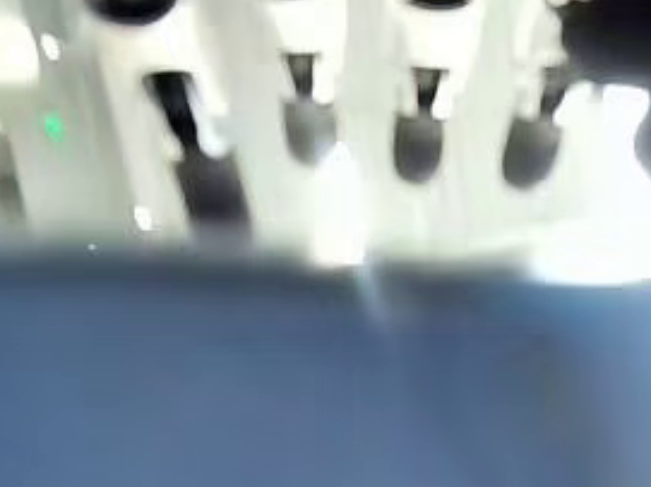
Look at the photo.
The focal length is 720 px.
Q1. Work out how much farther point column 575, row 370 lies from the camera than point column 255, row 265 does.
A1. 2.2 centimetres

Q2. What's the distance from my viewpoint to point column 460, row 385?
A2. 12.5 centimetres

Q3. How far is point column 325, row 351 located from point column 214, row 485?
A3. 2.7 centimetres

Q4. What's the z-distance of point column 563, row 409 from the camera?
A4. 13.4 centimetres

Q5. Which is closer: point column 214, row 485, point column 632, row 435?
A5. point column 214, row 485

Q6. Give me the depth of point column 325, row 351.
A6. 11.7 centimetres

